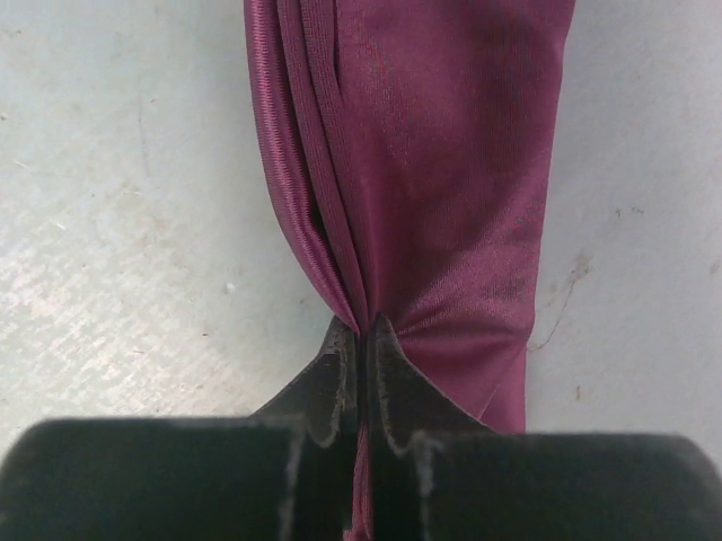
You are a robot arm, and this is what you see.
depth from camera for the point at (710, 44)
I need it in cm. about 16.1 centimeters
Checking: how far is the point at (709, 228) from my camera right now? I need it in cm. about 19.0 centimeters
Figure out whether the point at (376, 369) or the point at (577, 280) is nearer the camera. the point at (376, 369)
